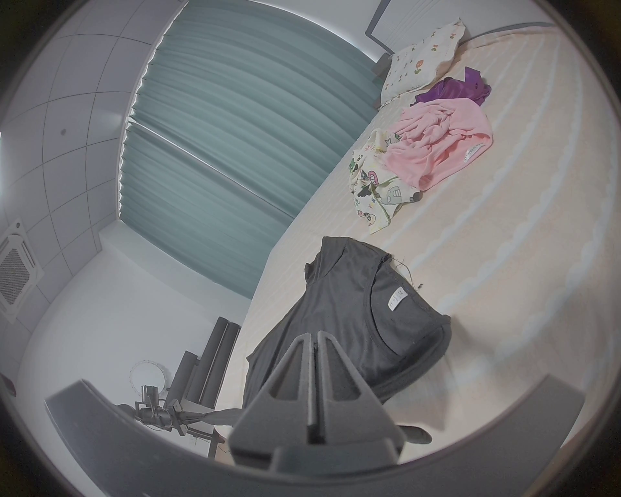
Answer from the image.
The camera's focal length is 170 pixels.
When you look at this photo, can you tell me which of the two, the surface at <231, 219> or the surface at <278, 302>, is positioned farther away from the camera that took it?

the surface at <231, 219>

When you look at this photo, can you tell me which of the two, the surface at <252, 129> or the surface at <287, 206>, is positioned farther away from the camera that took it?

the surface at <287, 206>

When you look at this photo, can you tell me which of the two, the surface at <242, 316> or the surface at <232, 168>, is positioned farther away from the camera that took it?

the surface at <242, 316>

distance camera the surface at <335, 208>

0.63 m

